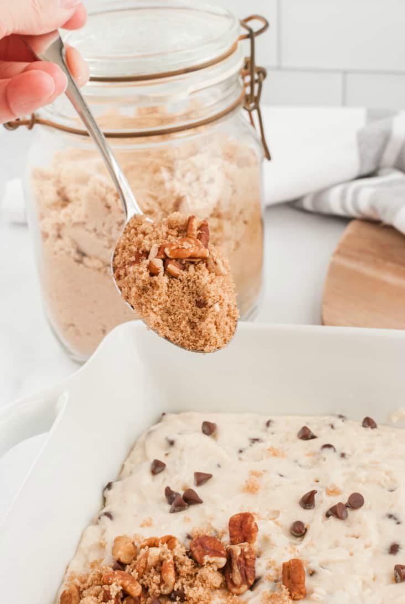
The estimate for the length of the jar wire bail at (246, 98) is 120 mm.
A gripper closing on the chopped pecan at (240, 568) needs an opening of about 11 mm.
A straight line from the chopped pecan at (240, 568) to the metal spoon at (96, 136) would be 176 mm long.
End to end, the chopped pecan at (240, 568) spans about 19 mm.
Given the jar wire bail at (246, 98) and the metal spoon at (96, 136), the farther one from the lens is the jar wire bail.
